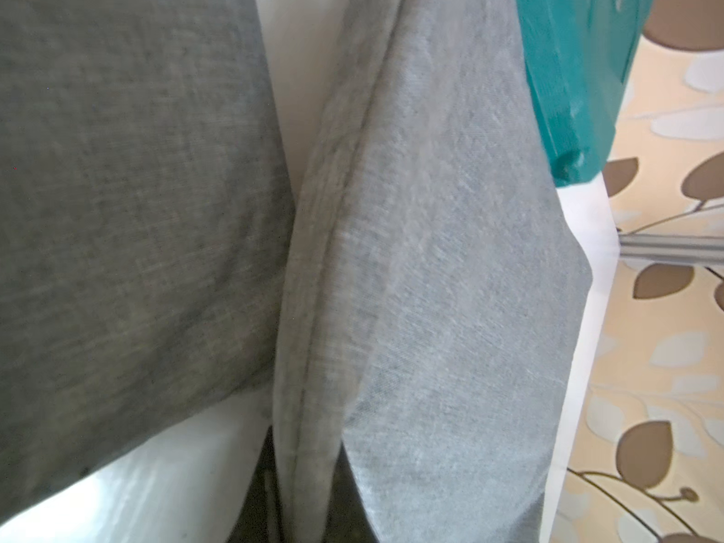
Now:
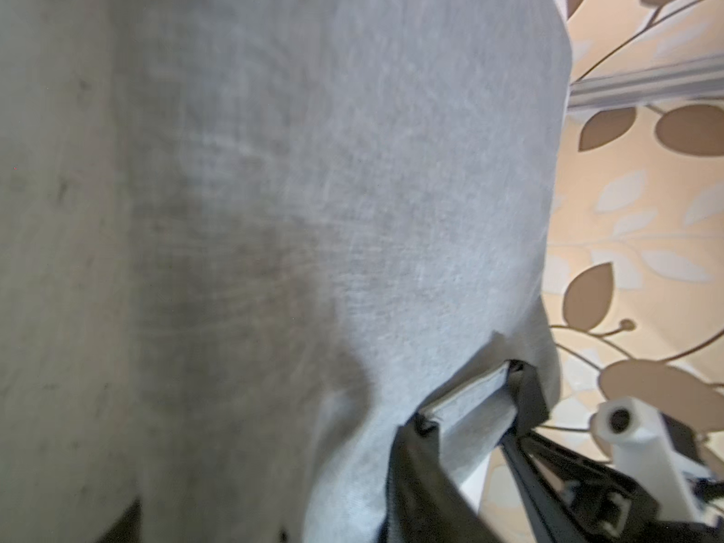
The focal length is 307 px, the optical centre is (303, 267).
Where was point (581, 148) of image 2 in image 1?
[636, 296]
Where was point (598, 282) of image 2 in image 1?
[655, 439]
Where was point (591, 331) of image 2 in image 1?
[648, 491]
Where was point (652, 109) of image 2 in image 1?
[712, 272]
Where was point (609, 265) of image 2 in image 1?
[667, 424]
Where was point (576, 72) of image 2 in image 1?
[629, 227]
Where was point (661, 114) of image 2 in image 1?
[721, 279]
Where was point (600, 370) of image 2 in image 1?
[659, 538]
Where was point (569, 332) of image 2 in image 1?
[624, 486]
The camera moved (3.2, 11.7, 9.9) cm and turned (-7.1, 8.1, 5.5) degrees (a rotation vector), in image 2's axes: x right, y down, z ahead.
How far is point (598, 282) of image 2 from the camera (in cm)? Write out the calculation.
Same point in image 1: (655, 439)
Lens distortion: small, but non-square pixels can throw off triangulation
Estimated depth ≈ 49.1 cm
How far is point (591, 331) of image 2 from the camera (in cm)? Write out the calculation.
Same point in image 1: (648, 491)
Lens distortion: small, but non-square pixels can throw off triangulation
Estimated depth ≈ 48.4 cm
